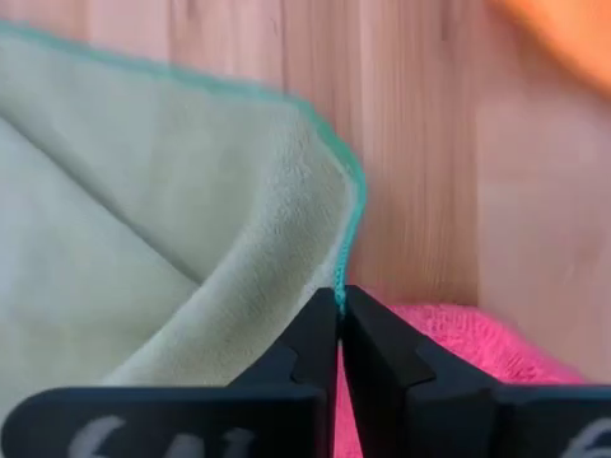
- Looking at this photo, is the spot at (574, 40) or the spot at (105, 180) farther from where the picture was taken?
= spot at (105, 180)
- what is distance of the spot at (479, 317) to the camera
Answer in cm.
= 15.9
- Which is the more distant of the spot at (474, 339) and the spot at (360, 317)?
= spot at (474, 339)
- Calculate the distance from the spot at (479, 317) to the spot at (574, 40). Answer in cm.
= 10.6
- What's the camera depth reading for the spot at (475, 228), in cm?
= 16.6
